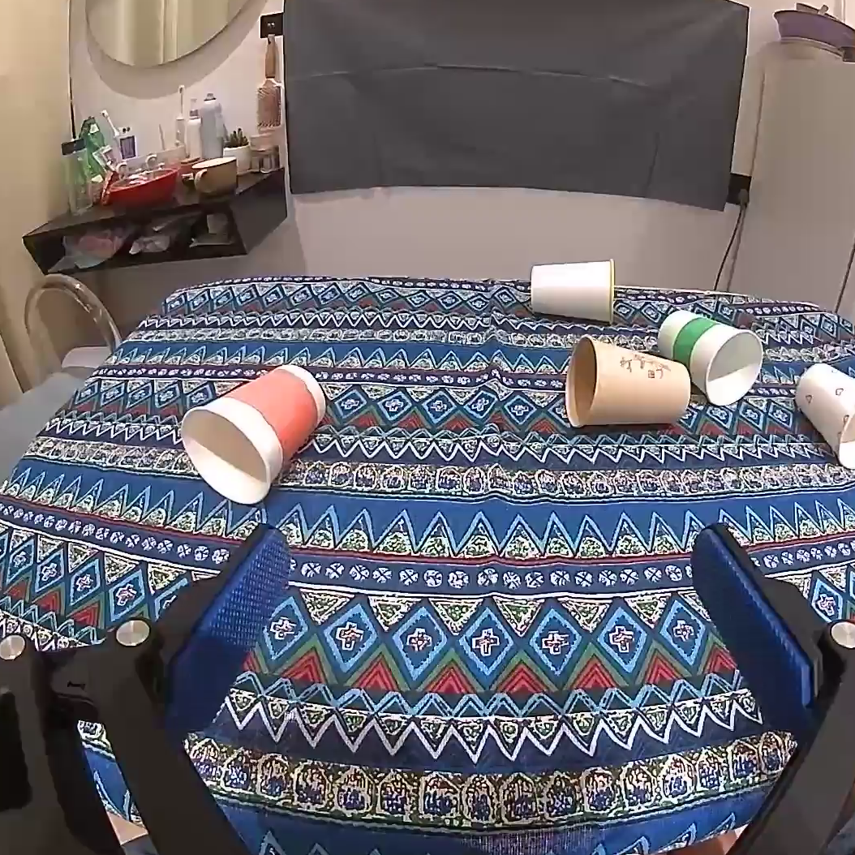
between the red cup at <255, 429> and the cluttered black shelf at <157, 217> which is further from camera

the cluttered black shelf

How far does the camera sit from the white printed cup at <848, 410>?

33.9cm

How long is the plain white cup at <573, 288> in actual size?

9.3cm

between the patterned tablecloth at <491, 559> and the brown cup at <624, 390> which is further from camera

the brown cup

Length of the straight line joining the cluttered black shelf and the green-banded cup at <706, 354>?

111.4cm

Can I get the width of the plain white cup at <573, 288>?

6.0cm

